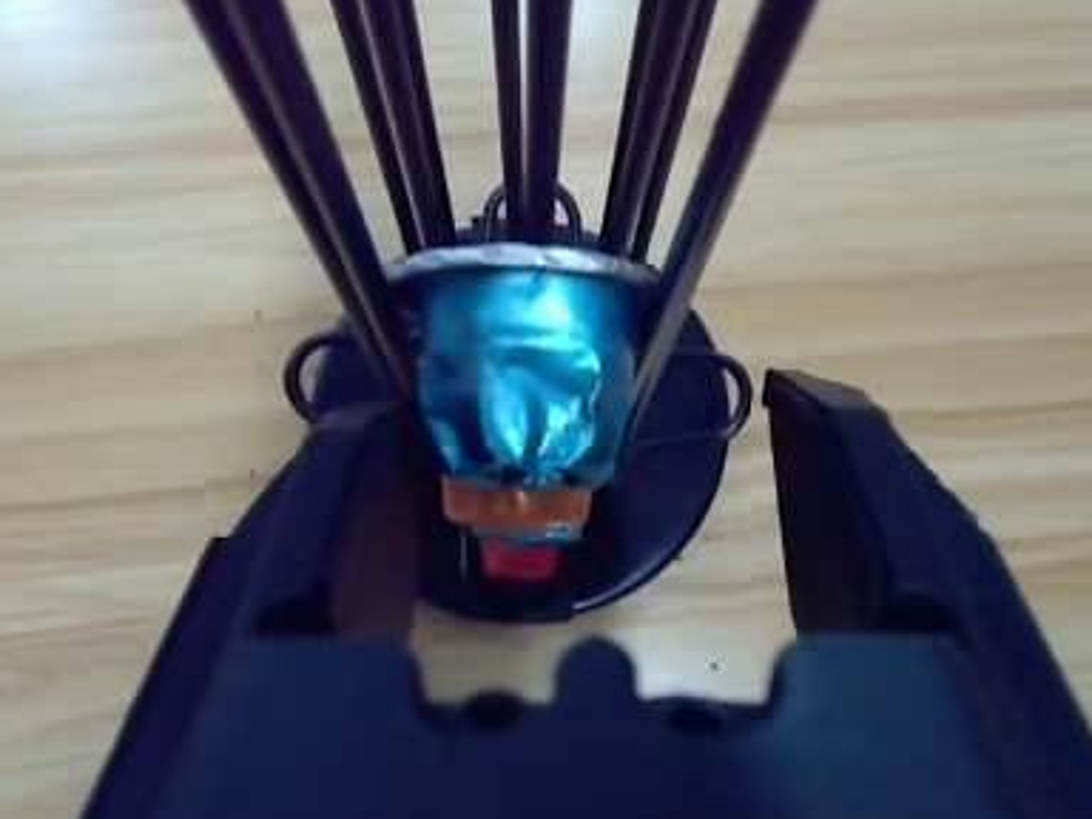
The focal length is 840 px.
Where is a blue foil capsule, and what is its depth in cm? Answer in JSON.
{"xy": [527, 382], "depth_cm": 10.0}
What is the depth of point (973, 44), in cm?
27.2
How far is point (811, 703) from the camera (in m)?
0.063
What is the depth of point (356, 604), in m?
0.089
